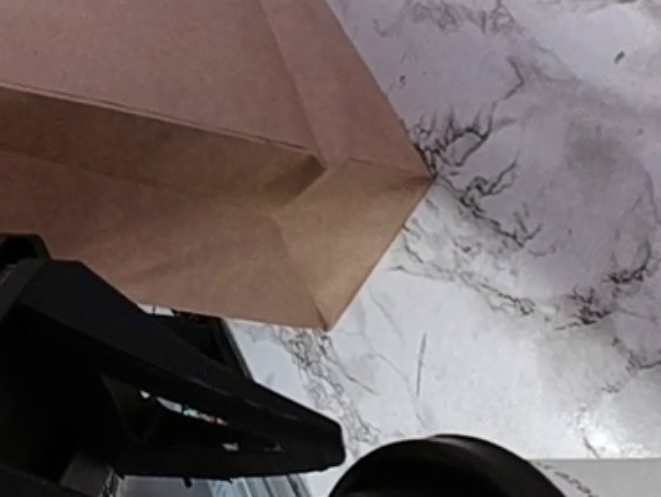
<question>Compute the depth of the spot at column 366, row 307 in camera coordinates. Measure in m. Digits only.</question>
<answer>0.330</answer>
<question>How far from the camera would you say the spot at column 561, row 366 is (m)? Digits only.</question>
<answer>0.211</answer>
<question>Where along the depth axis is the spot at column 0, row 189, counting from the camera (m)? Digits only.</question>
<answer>0.228</answer>
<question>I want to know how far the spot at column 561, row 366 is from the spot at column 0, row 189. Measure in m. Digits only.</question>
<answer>0.227</answer>
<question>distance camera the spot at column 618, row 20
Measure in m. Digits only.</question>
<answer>0.204</answer>
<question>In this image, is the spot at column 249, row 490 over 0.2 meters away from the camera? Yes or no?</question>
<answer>Yes.</answer>
